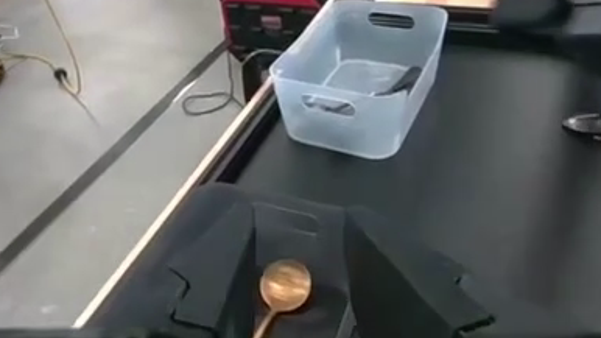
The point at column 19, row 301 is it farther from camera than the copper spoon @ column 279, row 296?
Yes.
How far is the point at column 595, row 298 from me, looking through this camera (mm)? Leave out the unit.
379
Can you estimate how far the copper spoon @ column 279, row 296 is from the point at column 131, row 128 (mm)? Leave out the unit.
1755
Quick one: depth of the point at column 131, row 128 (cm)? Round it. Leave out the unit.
198
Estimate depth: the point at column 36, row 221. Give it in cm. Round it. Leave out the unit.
163
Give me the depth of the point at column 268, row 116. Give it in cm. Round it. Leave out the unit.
56
